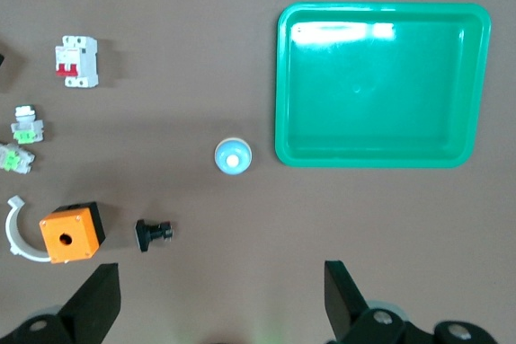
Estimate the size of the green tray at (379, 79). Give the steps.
Physical size ≈ 32.9 cm
Edge pixels: (277, 84), (482, 85)
Size in the image = √((482 − 277)² + (85 − 84)²) = 205 px
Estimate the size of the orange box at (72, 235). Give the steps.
Physical size ≈ 9.4 cm
Edge pixels: (65, 206), (79, 258)
Size in the image = √((79 − 65)² + (258 − 206)²) = 54 px
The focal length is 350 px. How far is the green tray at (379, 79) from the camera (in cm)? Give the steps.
Distance from the camera = focal length × physical size ÷ size in the image = 350 × 32.9 ÷ 205 = 56.2 cm
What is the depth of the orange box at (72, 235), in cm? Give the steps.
Distance from the camera = focal length × physical size ÷ size in the image = 350 × 9.4 ÷ 54 = 60.9 cm
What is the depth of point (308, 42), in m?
0.568
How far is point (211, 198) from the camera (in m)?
0.627
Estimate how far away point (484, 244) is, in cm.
64.2
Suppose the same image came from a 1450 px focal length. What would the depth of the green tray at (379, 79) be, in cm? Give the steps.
Distance from the camera = focal length × physical size ÷ size in the image = 1450 × 32.9 ÷ 205 = 232.7 cm
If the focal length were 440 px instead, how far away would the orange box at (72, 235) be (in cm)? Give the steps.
Distance from the camera = focal length × physical size ÷ size in the image = 440 × 9.4 ÷ 54 = 76.6 cm
